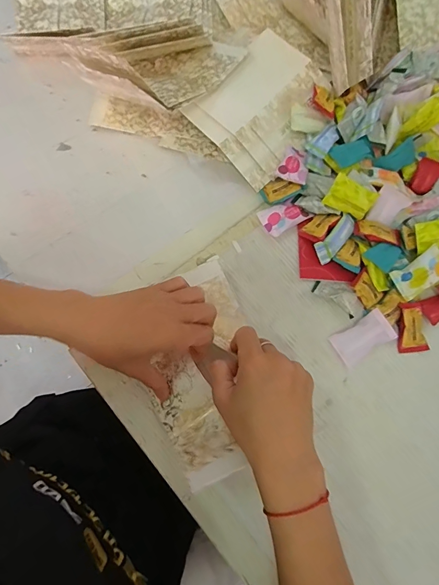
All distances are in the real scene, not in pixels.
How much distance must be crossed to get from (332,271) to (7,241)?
38.3cm

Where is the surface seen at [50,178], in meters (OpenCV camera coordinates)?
(-0.211, -0.141, 0.443)

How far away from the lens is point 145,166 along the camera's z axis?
464mm

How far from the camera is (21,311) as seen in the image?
0.961ft

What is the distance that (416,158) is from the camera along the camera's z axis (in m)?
0.478

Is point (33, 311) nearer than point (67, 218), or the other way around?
point (33, 311)

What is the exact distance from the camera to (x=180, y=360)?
354 millimetres

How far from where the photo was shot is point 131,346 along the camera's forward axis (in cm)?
29.9

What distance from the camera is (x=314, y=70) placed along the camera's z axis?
484 mm

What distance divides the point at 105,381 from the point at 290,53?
46.8 cm

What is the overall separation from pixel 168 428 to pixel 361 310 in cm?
25.0

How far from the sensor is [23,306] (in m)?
0.293

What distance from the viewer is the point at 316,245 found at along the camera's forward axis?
42.3 cm

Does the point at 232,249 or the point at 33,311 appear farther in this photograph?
the point at 232,249

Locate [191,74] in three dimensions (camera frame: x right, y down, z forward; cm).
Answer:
(-3.7, -28.4, 47.9)

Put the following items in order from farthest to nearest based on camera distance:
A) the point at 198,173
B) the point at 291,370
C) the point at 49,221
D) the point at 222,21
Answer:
the point at 222,21
the point at 198,173
the point at 49,221
the point at 291,370

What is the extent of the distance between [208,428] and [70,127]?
0.417m

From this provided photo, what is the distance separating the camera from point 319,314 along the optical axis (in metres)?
0.415

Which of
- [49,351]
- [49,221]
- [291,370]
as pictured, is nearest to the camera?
[291,370]

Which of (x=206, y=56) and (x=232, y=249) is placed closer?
(x=232, y=249)

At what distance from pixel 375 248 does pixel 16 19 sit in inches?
23.70

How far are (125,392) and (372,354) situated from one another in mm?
273

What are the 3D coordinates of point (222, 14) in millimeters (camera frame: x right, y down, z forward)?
(3, -402, 536)
